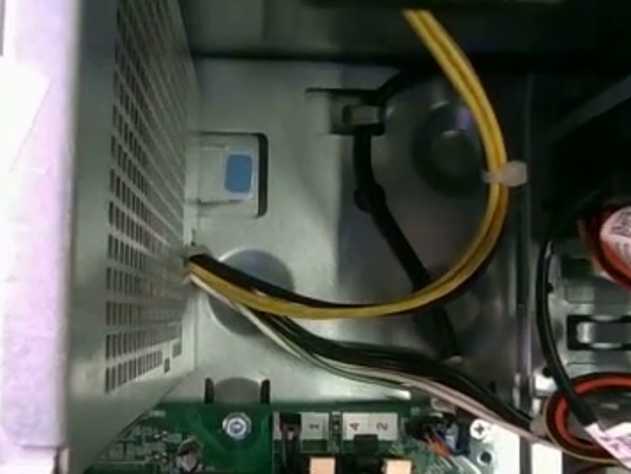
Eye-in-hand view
**Question:** which one closer to camera, point (34, 322) or point (446, 294)?
[A] point (34, 322) [B] point (446, 294)
**Answer:** A

**Question:** does the camera sit more than 93 mm from point (575, 290)
[A] Yes [B] No
**Answer:** A

**Question:** Work out how far point (87, 324) is from the camera's viewpoint.
[A] 74 mm [B] 47 mm
**Answer:** A

